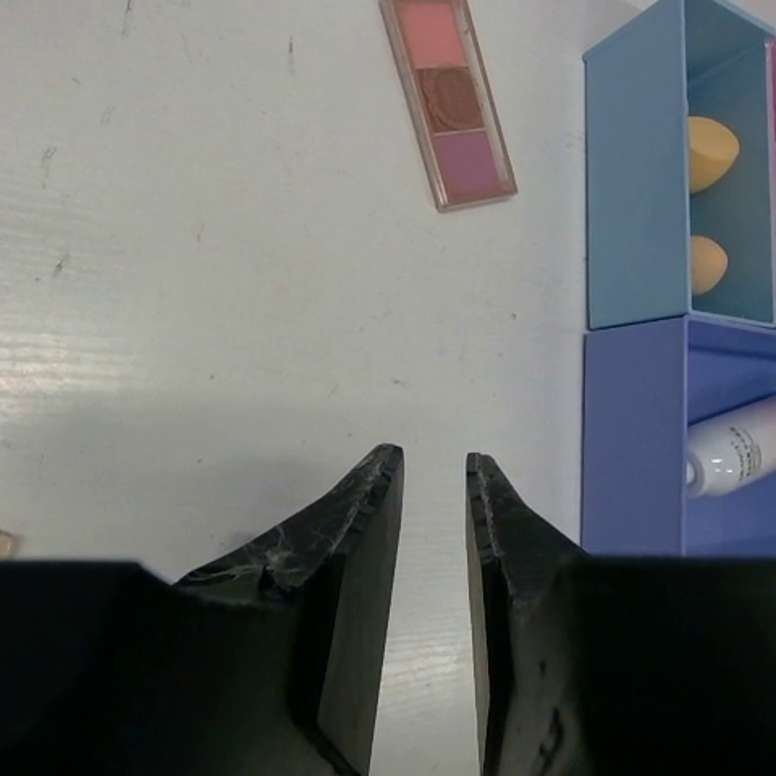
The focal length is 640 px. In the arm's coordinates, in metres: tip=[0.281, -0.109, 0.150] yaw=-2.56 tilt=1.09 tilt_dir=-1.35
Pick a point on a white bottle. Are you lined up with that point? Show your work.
White bottle: at (741, 445)
Where the gripper would land, going straight down: (260, 459)
Offset right in the picture ≈ 0.260 m
Offset up in the picture ≈ 0.009 m
Picture right, in the arm's axes = (cos(yaw), sin(yaw)) = (cos(-2.56), sin(-2.56)) = (-0.836, -0.549)
Picture up, in the arm's axes = (-sin(yaw), cos(yaw)) = (0.549, -0.836)
Move = offset right · picture right + offset up · picture up = 0.260 · (-0.836, -0.549) + 0.009 · (0.549, -0.836) = (-0.212, -0.150) m
Target = tip + move = (0.281, -0.109) + (-0.212, -0.150) = (0.069, -0.259) m
Distance to move = √((-0.212)² + (-0.150)²) = 0.260 m
Lined up (within 0.02 m)? 0.260 ≥ 0.02, so no
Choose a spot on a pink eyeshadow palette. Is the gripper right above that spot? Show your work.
Pink eyeshadow palette: at (432, 36)
Where the gripper would land, going straight down: (260, 459)
Offset right in the picture ≈ 0.072 m
Offset up in the picture ≈ 0.206 m
Picture right, in the arm's axes = (cos(yaw), sin(yaw)) = (cos(-2.56), sin(-2.56)) = (-0.836, -0.549)
Picture up, in the arm's axes = (-sin(yaw), cos(yaw)) = (0.549, -0.836)
Move = offset right · picture right + offset up · picture up = 0.072 · (-0.836, -0.549) + 0.206 · (0.549, -0.836) = (0.053, -0.212) m
Target = tip + move = (0.281, -0.109) + (0.053, -0.212) = (0.334, -0.321) m
Distance to move = √(0.053² + (-0.212)²) = 0.219 m
Lined up (within 0.02 m)? 0.219 ≥ 0.02, so no
